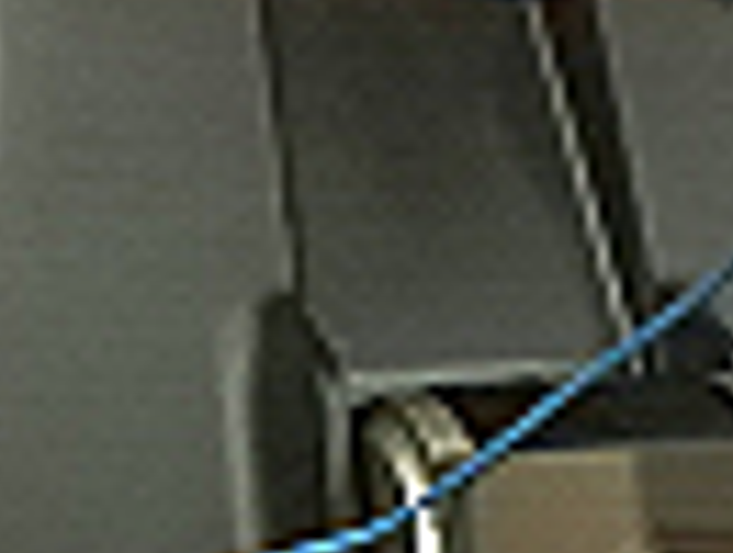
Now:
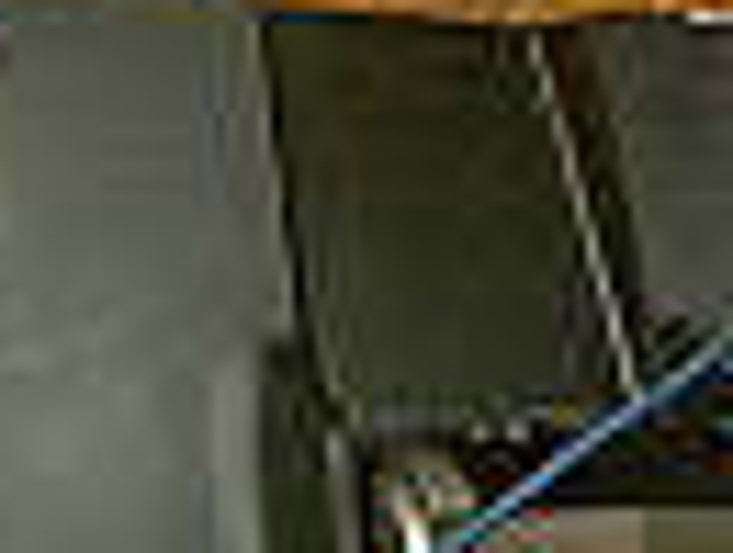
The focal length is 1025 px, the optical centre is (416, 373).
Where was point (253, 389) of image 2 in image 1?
[252, 342]
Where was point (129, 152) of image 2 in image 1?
[128, 103]
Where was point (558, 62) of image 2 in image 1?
[557, 29]
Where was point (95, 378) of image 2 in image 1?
[94, 327]
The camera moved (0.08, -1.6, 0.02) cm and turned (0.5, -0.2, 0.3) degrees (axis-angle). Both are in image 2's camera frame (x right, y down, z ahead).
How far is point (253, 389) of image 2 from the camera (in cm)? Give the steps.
Match in image 1: (252, 342)
Lens distortion: small
Without the rotation = (252, 342) rotated by (-0.5, 0.2, -0.3) degrees = (256, 352)
Disparity in y = 352 − 389 = -37 px
Pixels from centre = 352 − 373 = -21 px
Depth = (focal length × move down − pixels from centre × move ahead) / disparity = (1025 × (-1.6) − (-21) × 0.02) / (-37) = (-1640 − (-0.42)) / (-37) = -1639.58 / (-37) = 44.3 cm
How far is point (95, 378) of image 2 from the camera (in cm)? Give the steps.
Match in image 1: (94, 327)
Lens distortion: small
Without the rotation = (94, 327) rotated by (-0.5, 0.2, -0.3) degrees = (98, 338)
Disparity in y = 338 − 378 = -40 px
Pixels from centre = 338 − 373 = -35 px
Depth = (focal length × move down − pixels from centre × move ahead) / disparity = (1025 × (-1.6) − (-35) × 0.02) / (-40) = (-1640 − (-0.7)) / (-40) = -1639.3 / (-40) = 41.0 cm
